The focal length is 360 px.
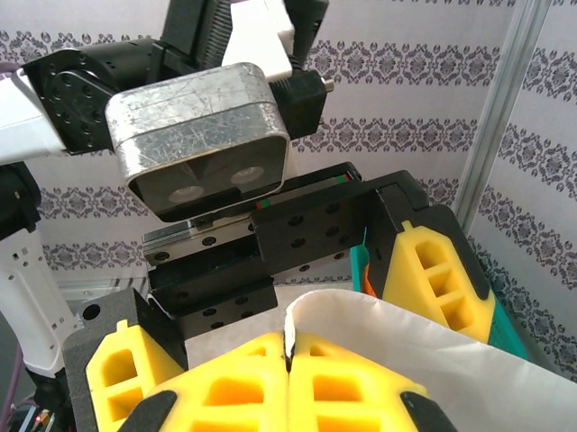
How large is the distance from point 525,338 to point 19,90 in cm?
84.0

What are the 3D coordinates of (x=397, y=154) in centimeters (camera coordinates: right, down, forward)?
(22.8, -13.8, 74.4)

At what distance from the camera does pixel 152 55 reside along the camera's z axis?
0.185 metres

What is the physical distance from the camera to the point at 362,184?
0.496ft

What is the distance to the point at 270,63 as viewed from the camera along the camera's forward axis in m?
0.098

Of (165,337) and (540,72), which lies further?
(540,72)

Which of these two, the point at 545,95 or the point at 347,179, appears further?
the point at 545,95

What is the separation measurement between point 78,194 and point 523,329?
91.1 cm

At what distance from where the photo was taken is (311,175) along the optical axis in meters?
0.160

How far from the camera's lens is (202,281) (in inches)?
6.16

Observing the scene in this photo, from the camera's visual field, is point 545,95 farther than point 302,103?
Yes

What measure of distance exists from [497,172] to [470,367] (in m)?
0.738

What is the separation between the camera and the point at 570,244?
583 mm

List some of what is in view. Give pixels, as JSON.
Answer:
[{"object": "white embossed napkin", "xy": [406, 351]}]

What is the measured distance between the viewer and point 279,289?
807 mm

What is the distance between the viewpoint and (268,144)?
90mm

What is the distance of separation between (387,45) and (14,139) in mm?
587

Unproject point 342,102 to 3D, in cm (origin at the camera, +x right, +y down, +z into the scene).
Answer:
(10.1, -22.3, 67.0)
